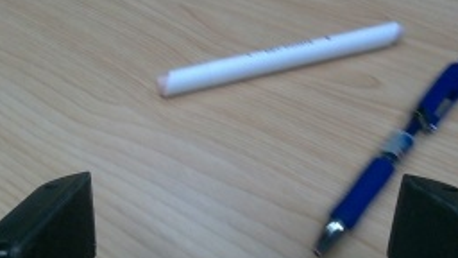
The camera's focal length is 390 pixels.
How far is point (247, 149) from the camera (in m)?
0.188
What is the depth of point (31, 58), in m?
0.236
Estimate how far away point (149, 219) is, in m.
0.168
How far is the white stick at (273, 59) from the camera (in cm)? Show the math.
Real size ≈ 14.4 cm
Edges: (158, 86), (402, 30)
Size in pixels = √((402 - 158)² + (86 - 30)²) = 250 px
Distance = focal length · real size / size in pixels = 390 · 14.4 / 250 = 22.5 cm
